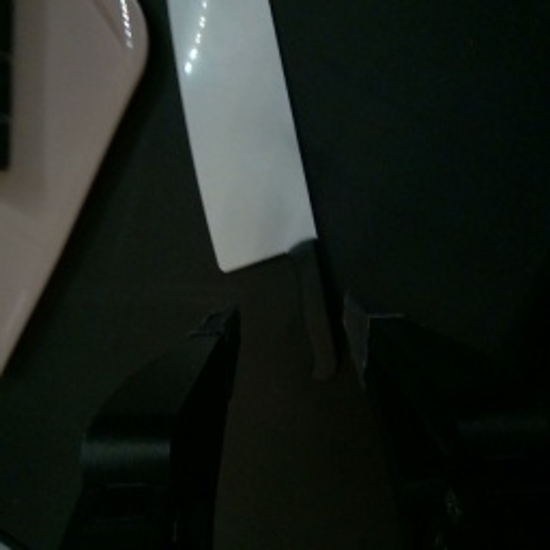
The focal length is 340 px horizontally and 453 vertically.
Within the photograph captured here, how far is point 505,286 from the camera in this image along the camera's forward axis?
0.457 feet

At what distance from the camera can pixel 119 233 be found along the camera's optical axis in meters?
0.171

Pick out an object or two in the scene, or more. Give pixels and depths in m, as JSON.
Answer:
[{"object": "cleaver", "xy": [241, 129], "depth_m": 0.145}, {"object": "dark handle", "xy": [316, 323], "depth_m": 0.155}, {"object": "pink tray", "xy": [54, 205], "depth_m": 0.170}]

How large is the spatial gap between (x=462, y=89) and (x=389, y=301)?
70mm

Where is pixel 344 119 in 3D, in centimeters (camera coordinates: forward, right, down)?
(14.2, 2.9, -4.9)

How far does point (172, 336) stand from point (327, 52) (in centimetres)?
12.5

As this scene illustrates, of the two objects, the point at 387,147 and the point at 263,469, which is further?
the point at 263,469

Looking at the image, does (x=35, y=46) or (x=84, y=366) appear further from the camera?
(x=84, y=366)

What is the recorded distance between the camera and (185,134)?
154 mm

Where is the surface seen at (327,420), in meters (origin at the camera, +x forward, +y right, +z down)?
(0.166, 0.025, 0.054)

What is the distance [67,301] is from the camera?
18.5 cm

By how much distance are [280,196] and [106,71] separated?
0.089 meters

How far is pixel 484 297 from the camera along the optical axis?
0.142 metres

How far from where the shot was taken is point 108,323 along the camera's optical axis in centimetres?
18.2

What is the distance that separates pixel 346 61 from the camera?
0.135 metres

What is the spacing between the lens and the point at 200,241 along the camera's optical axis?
0.163 metres
